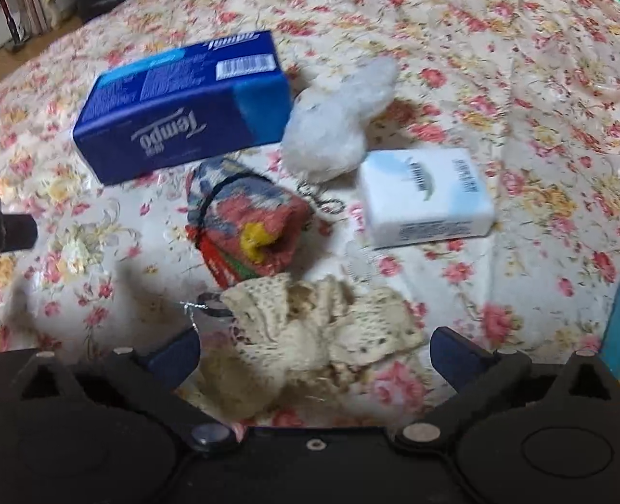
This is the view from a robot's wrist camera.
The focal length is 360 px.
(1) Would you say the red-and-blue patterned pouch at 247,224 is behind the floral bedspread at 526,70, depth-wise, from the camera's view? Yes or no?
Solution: no
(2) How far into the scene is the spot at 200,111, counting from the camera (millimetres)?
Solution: 213 mm
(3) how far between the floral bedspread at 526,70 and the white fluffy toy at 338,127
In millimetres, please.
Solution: 309 mm
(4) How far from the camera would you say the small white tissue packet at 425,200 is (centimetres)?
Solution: 18.2 cm
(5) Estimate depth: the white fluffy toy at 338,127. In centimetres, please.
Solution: 19.1 cm
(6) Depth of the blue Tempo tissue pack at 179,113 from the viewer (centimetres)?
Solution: 21.0 cm
